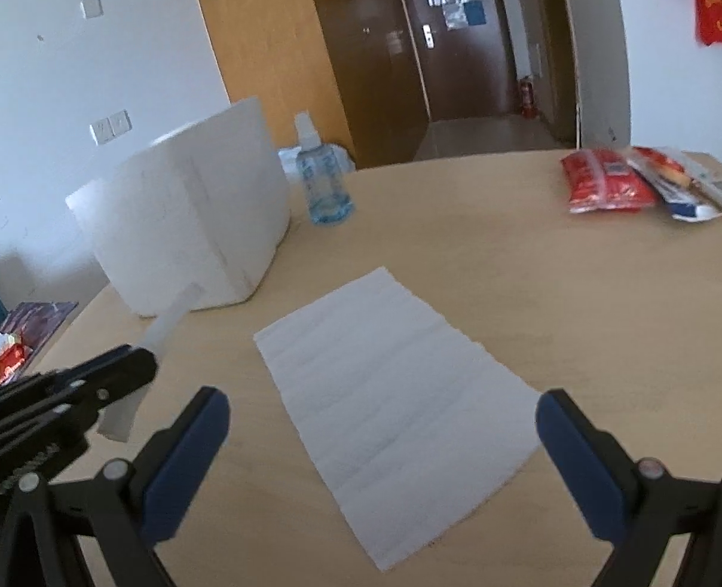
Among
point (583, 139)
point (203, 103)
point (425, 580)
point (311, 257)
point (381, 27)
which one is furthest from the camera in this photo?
point (381, 27)

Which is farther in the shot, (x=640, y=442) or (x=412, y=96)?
(x=412, y=96)

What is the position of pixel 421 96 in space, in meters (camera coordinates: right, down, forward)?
(0.583, -1.979, 3.274)

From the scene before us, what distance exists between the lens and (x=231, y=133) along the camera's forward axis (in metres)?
0.304

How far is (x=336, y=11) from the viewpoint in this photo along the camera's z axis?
1.421 m

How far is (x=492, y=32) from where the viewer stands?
2.854 m

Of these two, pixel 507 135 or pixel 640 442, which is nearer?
pixel 640 442

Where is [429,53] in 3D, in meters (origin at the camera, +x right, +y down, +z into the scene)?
(0.682, -2.506, 3.189)

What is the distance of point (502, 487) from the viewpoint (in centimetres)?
14.0

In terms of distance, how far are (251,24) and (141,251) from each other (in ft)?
5.314

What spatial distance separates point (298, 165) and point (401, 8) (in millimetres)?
3612

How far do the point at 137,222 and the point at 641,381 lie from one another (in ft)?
1.265

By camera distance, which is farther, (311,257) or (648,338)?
(311,257)

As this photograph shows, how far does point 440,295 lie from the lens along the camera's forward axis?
0.258 metres

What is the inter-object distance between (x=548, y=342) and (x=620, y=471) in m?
0.149

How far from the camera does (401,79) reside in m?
2.547

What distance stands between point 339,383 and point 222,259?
0.500 ft

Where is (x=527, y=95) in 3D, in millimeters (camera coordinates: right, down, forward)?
(1643, -1979, 3007)

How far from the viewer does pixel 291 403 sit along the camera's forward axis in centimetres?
21.4

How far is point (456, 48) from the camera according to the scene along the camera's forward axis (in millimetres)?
3074

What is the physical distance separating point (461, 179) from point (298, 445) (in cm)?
34.9

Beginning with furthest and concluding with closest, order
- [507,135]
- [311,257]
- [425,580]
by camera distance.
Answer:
[507,135] > [311,257] > [425,580]

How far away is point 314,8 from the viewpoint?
1.227 meters
